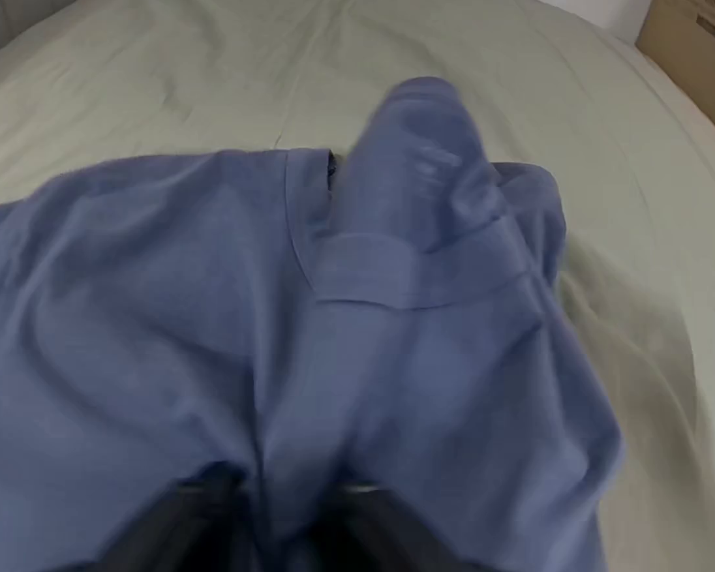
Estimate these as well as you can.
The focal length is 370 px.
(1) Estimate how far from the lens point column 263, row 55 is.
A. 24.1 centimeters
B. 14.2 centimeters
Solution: A. 24.1 centimeters
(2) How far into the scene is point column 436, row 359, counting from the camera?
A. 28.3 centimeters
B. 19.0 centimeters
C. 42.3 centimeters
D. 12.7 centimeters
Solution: D. 12.7 centimeters
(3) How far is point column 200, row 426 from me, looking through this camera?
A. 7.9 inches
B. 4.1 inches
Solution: B. 4.1 inches
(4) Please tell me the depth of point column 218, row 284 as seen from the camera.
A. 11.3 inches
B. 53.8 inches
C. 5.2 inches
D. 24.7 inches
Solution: C. 5.2 inches
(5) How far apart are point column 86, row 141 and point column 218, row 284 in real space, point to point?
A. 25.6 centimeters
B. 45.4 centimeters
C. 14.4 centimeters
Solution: C. 14.4 centimeters
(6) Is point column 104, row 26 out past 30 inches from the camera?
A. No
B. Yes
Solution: A. No
